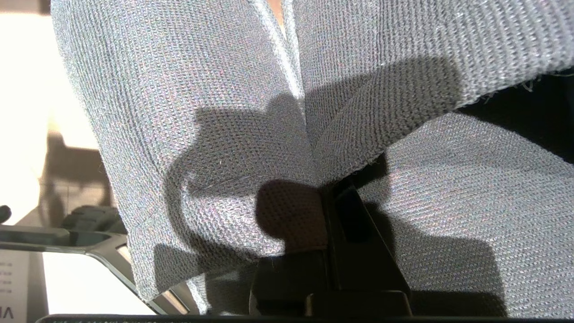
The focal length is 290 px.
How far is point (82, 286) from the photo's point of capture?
31.3 centimetres

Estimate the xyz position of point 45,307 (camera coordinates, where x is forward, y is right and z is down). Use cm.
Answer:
(32.0, -26.8, 16.1)

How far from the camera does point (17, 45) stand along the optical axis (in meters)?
0.538

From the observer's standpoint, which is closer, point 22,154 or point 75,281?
point 75,281

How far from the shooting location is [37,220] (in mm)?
557

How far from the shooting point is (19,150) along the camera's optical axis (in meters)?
0.549

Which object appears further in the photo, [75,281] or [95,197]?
[95,197]

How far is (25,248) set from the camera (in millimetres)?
309

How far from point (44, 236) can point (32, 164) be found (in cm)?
30.2

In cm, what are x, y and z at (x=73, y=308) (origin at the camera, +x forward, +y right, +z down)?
(31.8, -23.6, 16.3)

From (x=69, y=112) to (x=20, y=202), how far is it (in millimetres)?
198

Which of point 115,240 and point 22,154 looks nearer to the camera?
point 115,240

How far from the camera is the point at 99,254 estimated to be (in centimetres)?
31.5

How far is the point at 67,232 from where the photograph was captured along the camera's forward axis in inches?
14.22

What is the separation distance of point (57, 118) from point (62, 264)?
36.0 centimetres

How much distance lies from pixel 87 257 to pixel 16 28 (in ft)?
1.664

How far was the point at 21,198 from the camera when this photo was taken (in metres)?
0.553

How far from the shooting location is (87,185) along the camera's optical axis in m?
0.551

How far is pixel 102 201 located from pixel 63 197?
76 millimetres

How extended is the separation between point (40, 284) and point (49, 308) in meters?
0.031

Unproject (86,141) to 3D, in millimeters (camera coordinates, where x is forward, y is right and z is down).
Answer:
(549, -380, -39)
